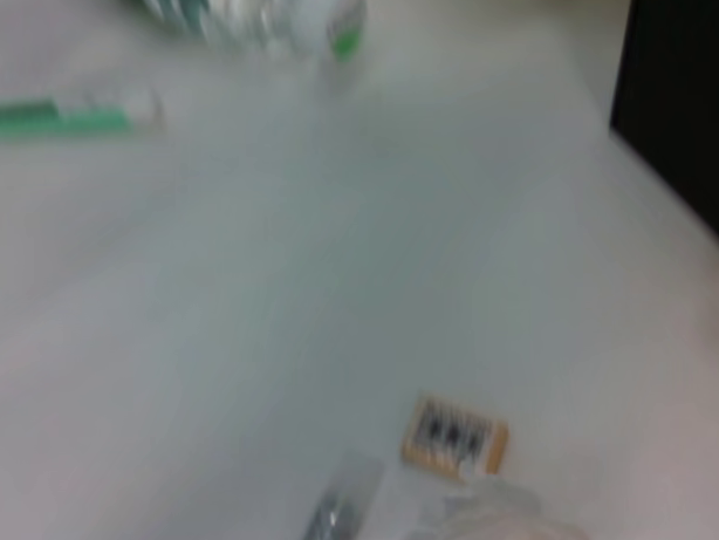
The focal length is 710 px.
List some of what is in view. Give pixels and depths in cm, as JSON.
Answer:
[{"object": "paper ball", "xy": [500, 523], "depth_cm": 23.4}, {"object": "art knife", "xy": [67, 117], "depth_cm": 33.2}, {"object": "bottle", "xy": [253, 5], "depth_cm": 30.8}, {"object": "eraser", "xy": [454, 436], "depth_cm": 24.2}]

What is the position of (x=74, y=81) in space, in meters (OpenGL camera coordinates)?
(-0.144, 0.095, -0.363)

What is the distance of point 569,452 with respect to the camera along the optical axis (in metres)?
0.242

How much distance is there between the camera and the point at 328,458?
0.844 ft

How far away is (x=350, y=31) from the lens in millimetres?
311

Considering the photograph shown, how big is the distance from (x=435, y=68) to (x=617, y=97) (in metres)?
0.088

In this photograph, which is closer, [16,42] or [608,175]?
[608,175]

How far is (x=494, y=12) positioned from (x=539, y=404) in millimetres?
185

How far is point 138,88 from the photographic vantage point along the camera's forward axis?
35.3 centimetres

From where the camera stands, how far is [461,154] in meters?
0.301

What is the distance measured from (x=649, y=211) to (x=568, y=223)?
0.030 meters

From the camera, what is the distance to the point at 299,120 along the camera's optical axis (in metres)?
0.326

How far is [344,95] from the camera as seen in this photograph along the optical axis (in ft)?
1.071

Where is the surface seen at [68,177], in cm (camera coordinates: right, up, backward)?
(-13.7, 4.3, -33.7)

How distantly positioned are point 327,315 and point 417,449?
2.60 inches

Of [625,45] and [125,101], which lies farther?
[125,101]

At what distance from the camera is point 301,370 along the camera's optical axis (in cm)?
27.4

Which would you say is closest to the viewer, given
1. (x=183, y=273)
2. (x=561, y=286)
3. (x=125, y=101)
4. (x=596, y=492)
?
(x=596, y=492)
